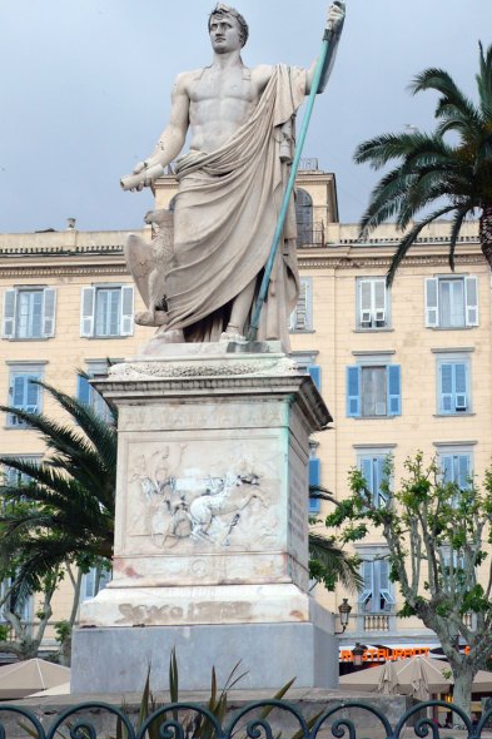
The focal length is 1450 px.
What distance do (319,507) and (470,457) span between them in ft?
16.8

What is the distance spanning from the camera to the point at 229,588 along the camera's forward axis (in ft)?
35.0

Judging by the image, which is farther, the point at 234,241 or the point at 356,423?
the point at 356,423

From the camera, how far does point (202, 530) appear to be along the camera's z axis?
10834 millimetres

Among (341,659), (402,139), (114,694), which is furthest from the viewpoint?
(341,659)

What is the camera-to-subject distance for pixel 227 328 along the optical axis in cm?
1183

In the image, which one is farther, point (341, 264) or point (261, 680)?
point (341, 264)

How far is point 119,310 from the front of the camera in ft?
163

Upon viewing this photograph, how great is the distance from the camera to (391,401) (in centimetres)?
4731

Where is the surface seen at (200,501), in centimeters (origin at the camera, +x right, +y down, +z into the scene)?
(-34, 99, 1091)

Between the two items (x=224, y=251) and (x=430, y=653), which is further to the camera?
(x=430, y=653)

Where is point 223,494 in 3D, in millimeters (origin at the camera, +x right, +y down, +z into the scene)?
(-169, 935, 10906)

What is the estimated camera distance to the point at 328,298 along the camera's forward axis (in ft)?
158

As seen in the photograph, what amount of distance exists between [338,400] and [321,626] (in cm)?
3617

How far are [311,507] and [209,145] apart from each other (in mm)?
35653

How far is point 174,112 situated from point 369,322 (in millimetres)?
35985

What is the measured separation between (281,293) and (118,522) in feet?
7.87

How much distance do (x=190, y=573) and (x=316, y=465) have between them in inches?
1410

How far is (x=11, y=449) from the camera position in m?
48.5

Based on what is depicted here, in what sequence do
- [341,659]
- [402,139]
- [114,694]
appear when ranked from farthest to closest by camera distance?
[341,659], [402,139], [114,694]

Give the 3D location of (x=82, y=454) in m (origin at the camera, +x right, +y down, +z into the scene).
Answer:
(-2.19, 1.13, 19.43)

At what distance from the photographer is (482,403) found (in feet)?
154

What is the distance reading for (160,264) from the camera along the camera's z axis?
1194 centimetres
